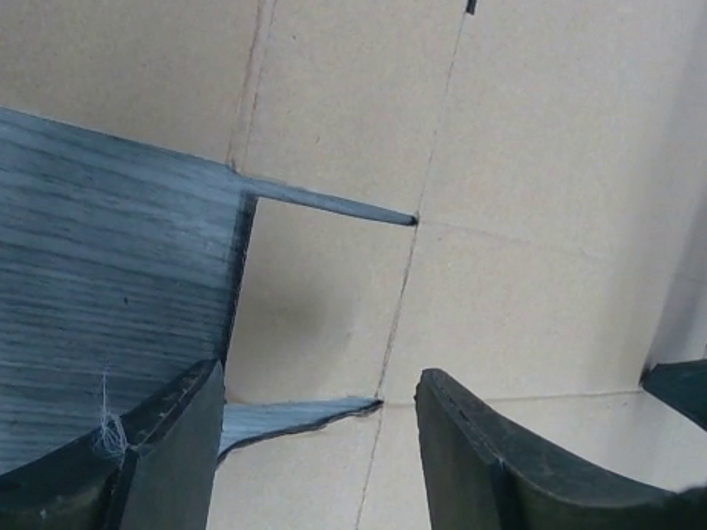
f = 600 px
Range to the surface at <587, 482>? 0.075 meters.
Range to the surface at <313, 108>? 0.155 meters.
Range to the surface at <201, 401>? 0.119 meters.
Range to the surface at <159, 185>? 0.133 meters.
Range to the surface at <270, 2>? 0.142 meters.
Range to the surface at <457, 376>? 0.215 meters.
